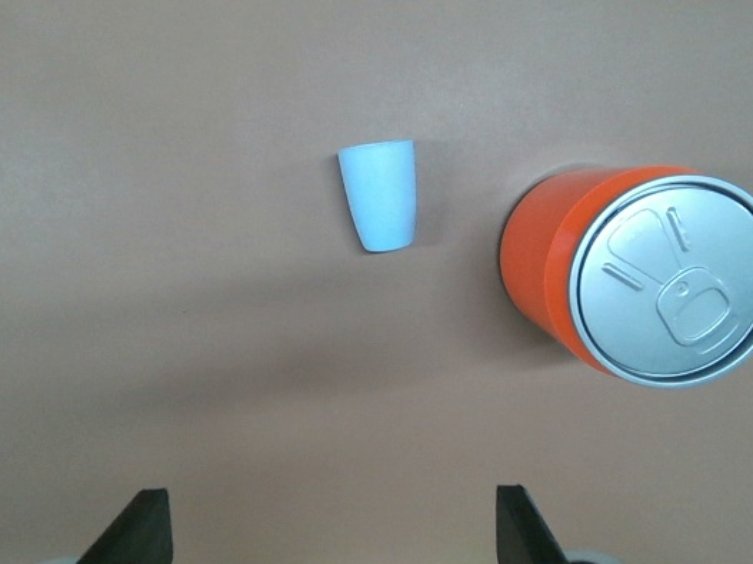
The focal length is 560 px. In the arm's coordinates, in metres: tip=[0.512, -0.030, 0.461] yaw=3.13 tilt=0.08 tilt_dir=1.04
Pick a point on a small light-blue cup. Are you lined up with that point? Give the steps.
Small light-blue cup: pixel (379, 194)
Spot straight below the gripper: (373, 270)
Offset right in the picture ≈ 0.009 m
Offset up in the picture ≈ 0.085 m
Picture right, in the arm's axes = (cos(yaw), sin(yaw)) = (cos(3.13), sin(3.13)) = (-1.000, 0.012)
Picture up, in the arm's axes = (-sin(yaw), cos(yaw)) = (-0.012, -1.000)
Move = offset right × picture right + offset up × picture up = 0.009 × (-1.000, 0.012) + 0.085 × (-0.012, -1.000) = (-0.010, -0.085) m
Target = tip + move = (0.512, -0.030) + (-0.010, -0.085) = (0.502, -0.115) m
Length of the move = √((-0.010)² + (-0.085)²) = 0.086 m
Lined up (within 0.02 m)? 0.086 ≥ 0.02, so no
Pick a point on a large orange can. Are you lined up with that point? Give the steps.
Large orange can: pixel (625, 270)
Spot straight below the gripper: (373, 270)
Offset right in the picture ≈ 0.196 m
Offset up in the picture ≈ 0.027 m
Picture right, in the arm's axes = (cos(yaw), sin(yaw)) = (cos(3.13), sin(3.13)) = (-1.000, 0.012)
Picture up, in the arm's axes = (-sin(yaw), cos(yaw)) = (-0.012, -1.000)
Move = offset right × picture right + offset up × picture up = 0.196 × (-1.000, 0.012) + 0.027 × (-0.012, -1.000) = (-0.196, -0.025) m
Target = tip + move = (0.512, -0.030) + (-0.196, -0.025) = (0.316, -0.055) m
Length of the move = √((-0.196)² + (-0.025)²) = 0.198 m
Lined up (within 0.02 m)? 0.198 ≥ 0.02, so no
